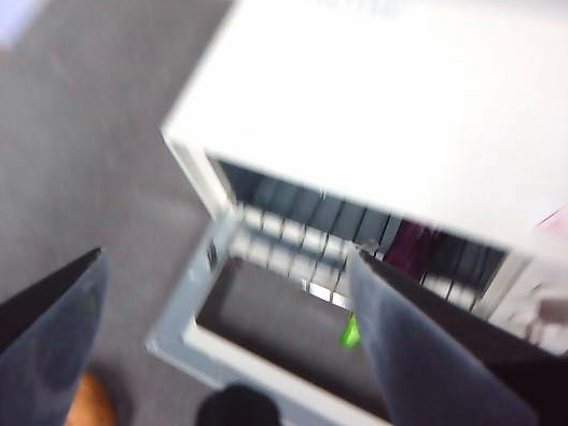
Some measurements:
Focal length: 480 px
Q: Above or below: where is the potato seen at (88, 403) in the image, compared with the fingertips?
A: Below.
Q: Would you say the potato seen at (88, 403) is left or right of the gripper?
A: Left.
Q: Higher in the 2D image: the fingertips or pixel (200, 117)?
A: Pixel (200, 117).
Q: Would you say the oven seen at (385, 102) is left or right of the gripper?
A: Right.
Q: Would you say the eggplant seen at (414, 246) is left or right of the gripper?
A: Right.
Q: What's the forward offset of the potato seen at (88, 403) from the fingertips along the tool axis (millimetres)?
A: 243 millimetres.
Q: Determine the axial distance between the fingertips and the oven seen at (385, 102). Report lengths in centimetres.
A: 25.4 centimetres.
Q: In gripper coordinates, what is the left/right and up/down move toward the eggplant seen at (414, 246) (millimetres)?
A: 154 millimetres to the right, then 139 millimetres down.
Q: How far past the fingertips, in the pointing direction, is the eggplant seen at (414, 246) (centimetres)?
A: 24.2 centimetres.
